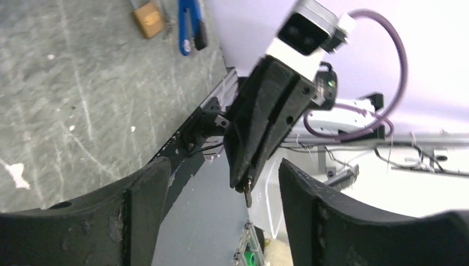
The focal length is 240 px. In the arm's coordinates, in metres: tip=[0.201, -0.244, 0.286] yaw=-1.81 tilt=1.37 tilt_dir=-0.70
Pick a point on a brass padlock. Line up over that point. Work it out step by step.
Brass padlock: pixel (147, 14)
Going straight down, the gripper lands at: (4, 166)
Offset right in the image ~ 0.155 m
Offset up in the image ~ 0.291 m
Image right, in the arm's axes = (cos(yaw), sin(yaw)) = (cos(-1.81), sin(-1.81)) = (-0.237, -0.972)
Image up, in the arm's axes = (-sin(yaw), cos(yaw)) = (0.972, -0.237)
Move = offset right * image right + offset up * image up = 0.155 * (-0.237, -0.972) + 0.291 * (0.972, -0.237) = (0.246, -0.220) m
New position = tip + move = (0.201, -0.244) + (0.246, -0.220) = (0.447, -0.464) m
Length of the move = sqrt(0.246**2 + (-0.220)**2) = 0.330 m
Lined up already (within 0.02 m)? 0.330 >= 0.02, so no
